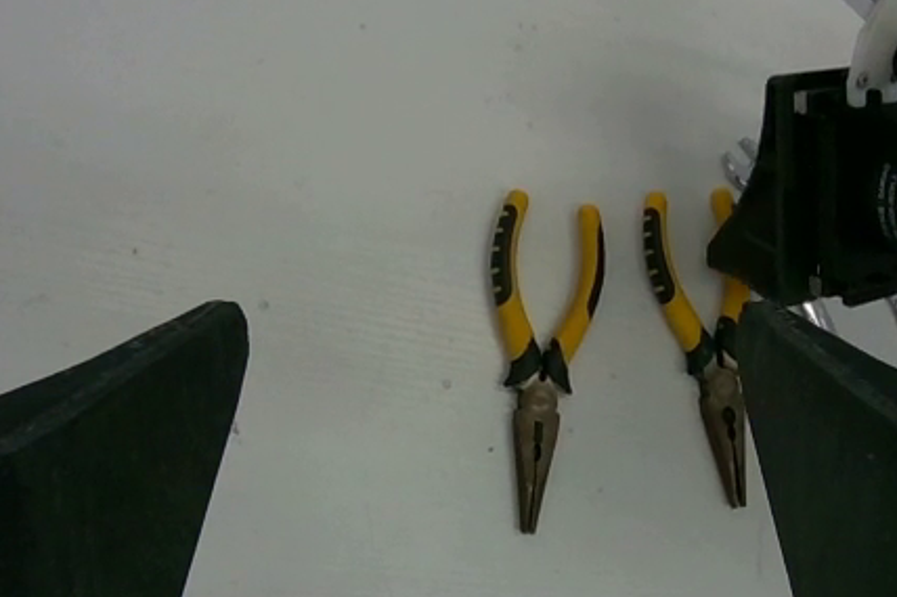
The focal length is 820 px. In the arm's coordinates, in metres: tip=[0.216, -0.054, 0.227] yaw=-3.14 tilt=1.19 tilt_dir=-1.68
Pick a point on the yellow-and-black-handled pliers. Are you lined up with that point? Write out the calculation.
Yellow-and-black-handled pliers: pixel (537, 373)
Spot straight below the gripper: (372, 410)
Offset right in the picture ~ 0.075 m
Offset up in the picture ~ 0.017 m
Picture right, in the arm's axes = (cos(yaw), sin(yaw)) = (cos(-3.14), sin(-3.14)) = (-1.000, -0.002)
Picture up, in the arm's axes = (-sin(yaw), cos(yaw)) = (0.002, -1.000)
Move = offset right * picture right + offset up * picture up = 0.075 * (-1.000, -0.002) + 0.017 * (0.002, -1.000) = (-0.075, -0.017) m
Goal = tip + move = (0.216, -0.054) + (-0.075, -0.017) = (0.141, -0.071) m
Distance to move = sqrt((-0.075)**2 + (-0.017)**2) = 0.077 m
Lined up (within 0.02 m)? 0.077 >= 0.02, so no
